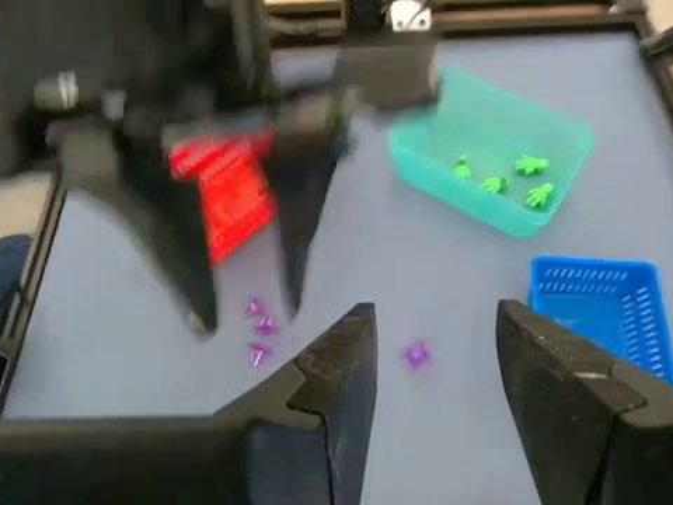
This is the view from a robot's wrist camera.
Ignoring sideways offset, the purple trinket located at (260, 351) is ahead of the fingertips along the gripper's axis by 277 millimeters.
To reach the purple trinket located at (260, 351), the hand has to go left.
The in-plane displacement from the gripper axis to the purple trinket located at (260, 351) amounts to 138 millimeters to the left and 186 millimeters down.
